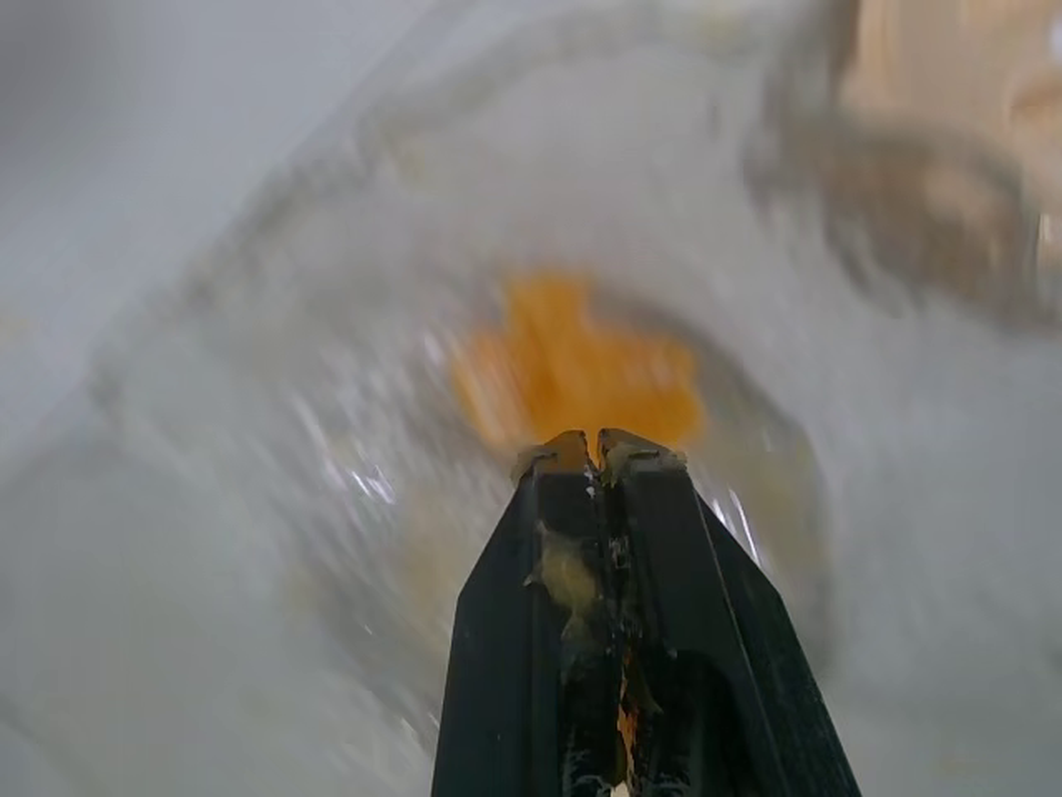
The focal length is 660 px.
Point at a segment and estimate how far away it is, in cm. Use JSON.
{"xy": [571, 374], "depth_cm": 17.3}
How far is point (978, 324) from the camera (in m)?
0.17
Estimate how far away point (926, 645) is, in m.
0.15
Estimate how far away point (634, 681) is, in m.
0.06
